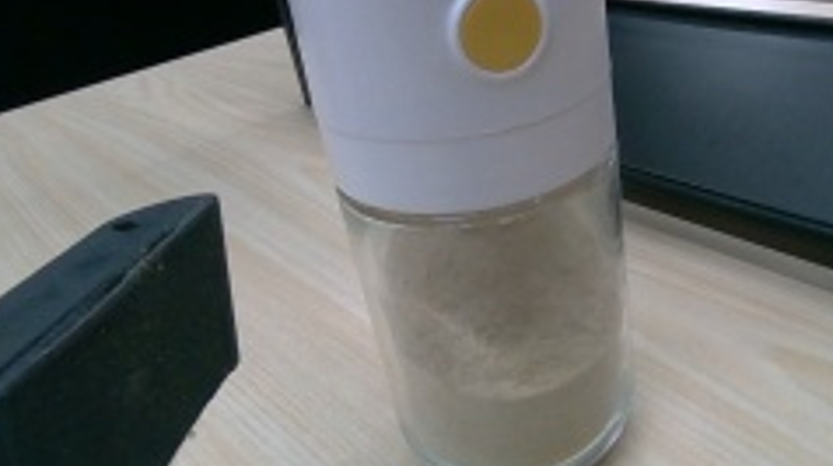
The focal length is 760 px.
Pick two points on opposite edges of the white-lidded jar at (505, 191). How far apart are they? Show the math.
Physical span: about 5.5 cm
Edge pixels: (345, 206), (617, 182)
Span in the image = sqrt((617 - 345)^2 + (206 - 182)^2) = 273 px
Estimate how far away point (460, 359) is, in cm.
16.0
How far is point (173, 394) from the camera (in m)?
0.080
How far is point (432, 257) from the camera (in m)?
0.147
